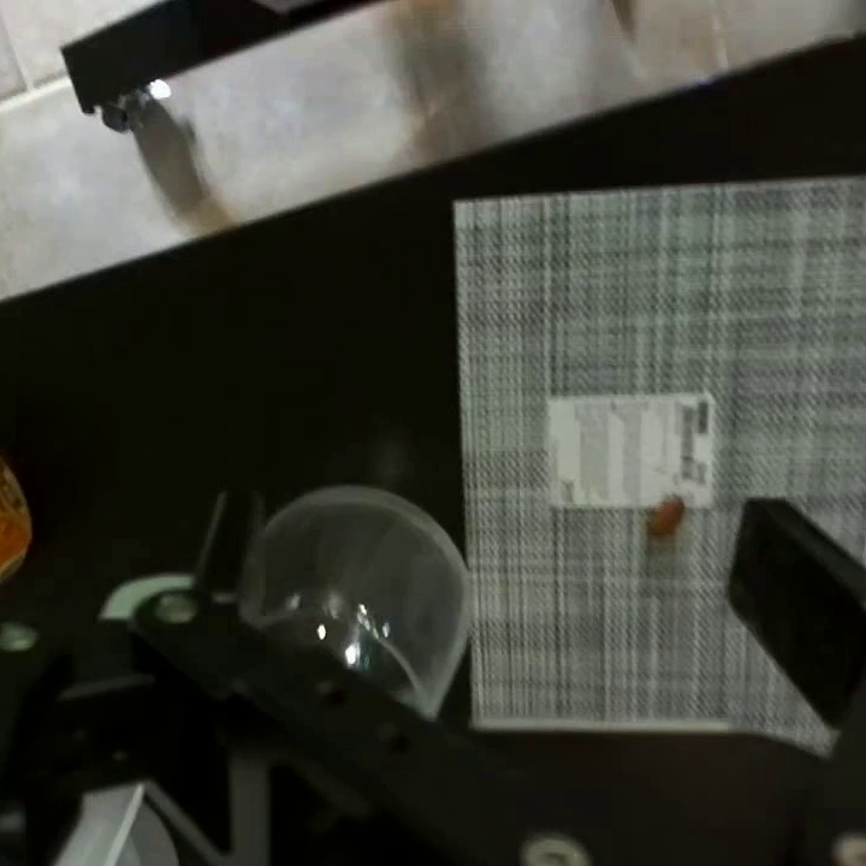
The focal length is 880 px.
Tell me how wide the white label is.

6.1 centimetres

Give the depth of the white label relative to the camera.

34.6 centimetres

